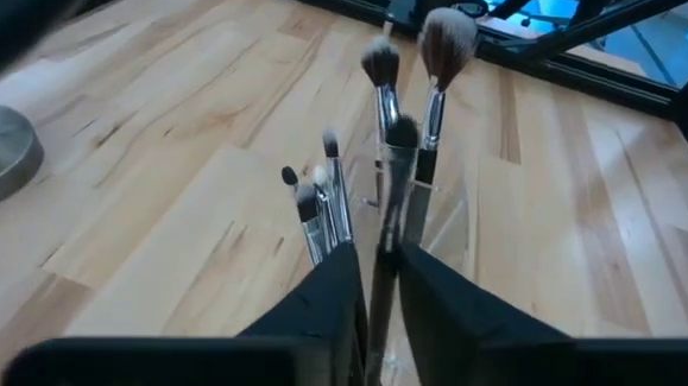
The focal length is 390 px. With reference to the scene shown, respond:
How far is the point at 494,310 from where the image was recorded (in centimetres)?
6.7

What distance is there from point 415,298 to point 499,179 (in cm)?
30.6

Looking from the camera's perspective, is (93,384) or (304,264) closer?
(93,384)

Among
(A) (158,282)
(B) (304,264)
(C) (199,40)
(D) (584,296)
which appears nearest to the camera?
(A) (158,282)

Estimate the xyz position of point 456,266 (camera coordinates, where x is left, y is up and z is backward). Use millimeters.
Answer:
(-83, -54, -283)

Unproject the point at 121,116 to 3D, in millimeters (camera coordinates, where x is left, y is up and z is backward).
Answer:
(186, 64, -320)

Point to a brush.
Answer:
(379, 289)

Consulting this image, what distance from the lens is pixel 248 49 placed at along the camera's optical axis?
0.434 meters

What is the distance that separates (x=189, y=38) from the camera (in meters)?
0.424

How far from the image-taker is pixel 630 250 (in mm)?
331

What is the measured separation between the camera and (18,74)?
1.085 ft

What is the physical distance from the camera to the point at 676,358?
0.036 metres

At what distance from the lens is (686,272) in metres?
0.326

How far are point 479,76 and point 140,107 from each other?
0.399 meters

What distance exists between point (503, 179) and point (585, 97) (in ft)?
0.867

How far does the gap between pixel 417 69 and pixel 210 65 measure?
24.5 centimetres

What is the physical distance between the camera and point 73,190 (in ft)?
0.862

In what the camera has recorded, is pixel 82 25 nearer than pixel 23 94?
No
